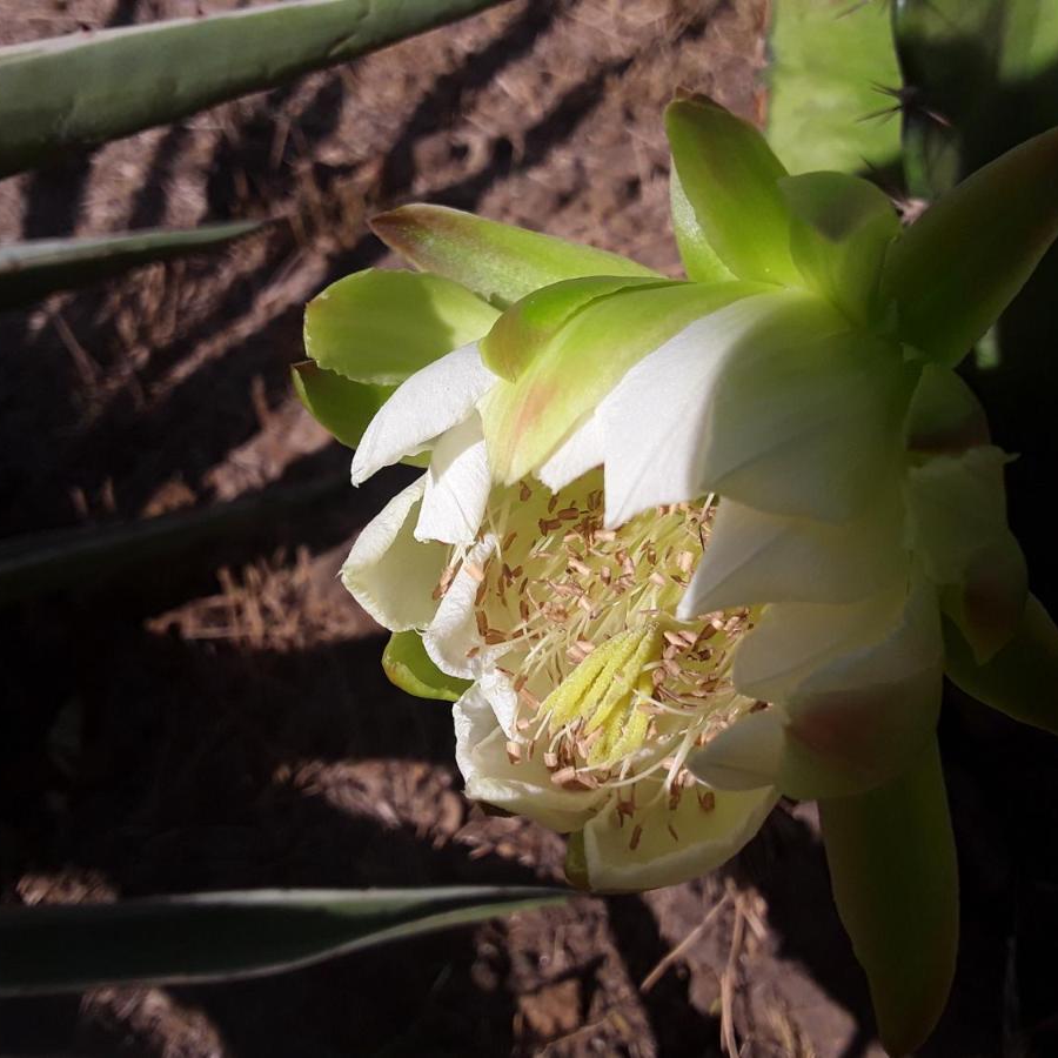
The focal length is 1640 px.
Estimate, in the real 3D scene, the distance from the green sepal @ (x=490, y=252) to the white petal @ (x=671, y=409). [m] Just the number.

0.048

Compute the depth of the green sepal @ (x=490, y=252) in camera coordinates. [m] Just the number.

0.227

